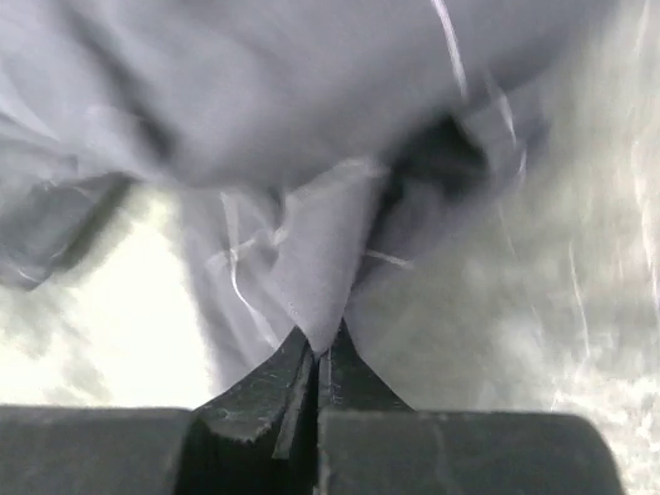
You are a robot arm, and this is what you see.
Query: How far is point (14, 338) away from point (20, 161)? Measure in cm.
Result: About 21.6 cm
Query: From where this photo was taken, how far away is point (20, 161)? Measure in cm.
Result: About 24.6 cm
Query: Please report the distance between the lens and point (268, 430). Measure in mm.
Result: About 60 mm
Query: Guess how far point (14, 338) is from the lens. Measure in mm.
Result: About 398 mm
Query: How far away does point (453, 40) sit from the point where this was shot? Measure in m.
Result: About 0.131 m
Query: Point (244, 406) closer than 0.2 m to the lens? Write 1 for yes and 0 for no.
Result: 1
